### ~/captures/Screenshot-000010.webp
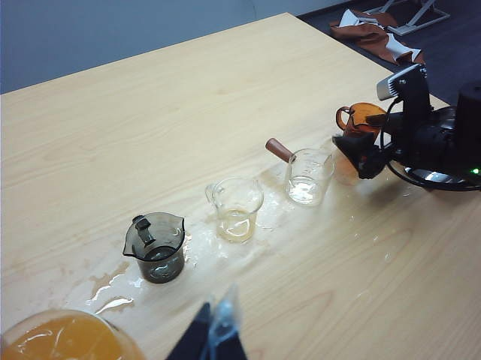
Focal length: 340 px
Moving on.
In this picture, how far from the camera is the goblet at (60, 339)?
16.2cm.
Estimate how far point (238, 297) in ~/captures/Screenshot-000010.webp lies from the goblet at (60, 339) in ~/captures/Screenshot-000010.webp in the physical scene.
23.5cm.
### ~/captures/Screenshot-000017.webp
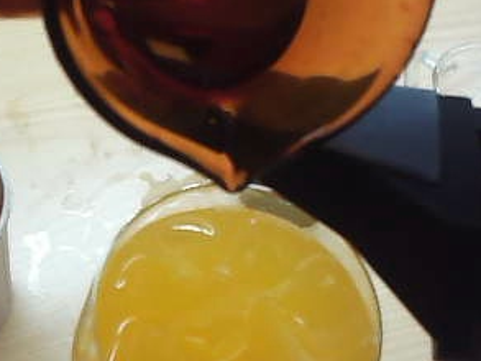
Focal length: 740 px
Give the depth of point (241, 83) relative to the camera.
13.0cm.
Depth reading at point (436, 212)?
12.8cm.
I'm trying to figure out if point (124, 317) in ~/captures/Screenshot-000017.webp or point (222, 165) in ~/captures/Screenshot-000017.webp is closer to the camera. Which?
Point (222, 165) in ~/captures/Screenshot-000017.webp.
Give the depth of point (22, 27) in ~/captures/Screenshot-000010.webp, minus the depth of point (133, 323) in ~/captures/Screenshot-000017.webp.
126.3cm.
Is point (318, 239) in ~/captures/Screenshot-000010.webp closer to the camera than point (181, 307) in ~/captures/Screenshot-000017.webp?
No.
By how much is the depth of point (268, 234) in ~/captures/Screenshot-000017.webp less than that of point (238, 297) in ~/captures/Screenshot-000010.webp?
19.1cm.
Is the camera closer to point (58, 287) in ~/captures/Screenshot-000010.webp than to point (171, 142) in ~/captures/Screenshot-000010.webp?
Yes.
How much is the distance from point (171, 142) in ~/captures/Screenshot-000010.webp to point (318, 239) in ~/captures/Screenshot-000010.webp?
26.6cm.
